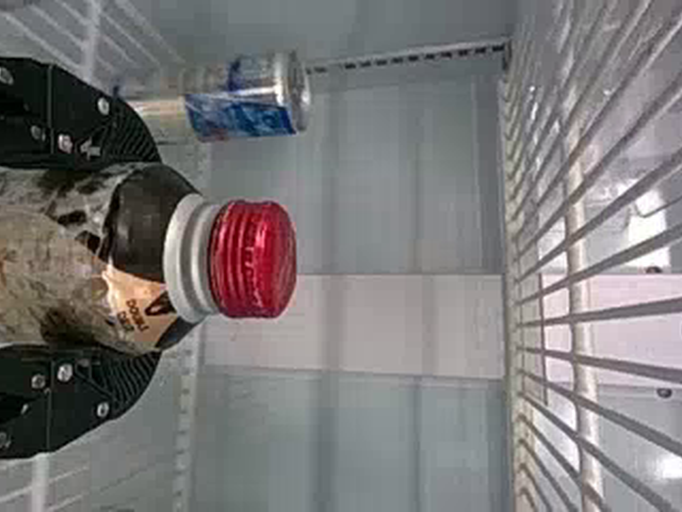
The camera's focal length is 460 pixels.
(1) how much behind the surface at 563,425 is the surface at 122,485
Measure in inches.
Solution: The surface at 122,485 is farther by 4.6 inches.
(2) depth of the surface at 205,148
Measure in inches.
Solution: Somewhere near 17.9 inches.
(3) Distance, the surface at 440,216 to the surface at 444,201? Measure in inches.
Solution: Estimated: 0.5 inches.
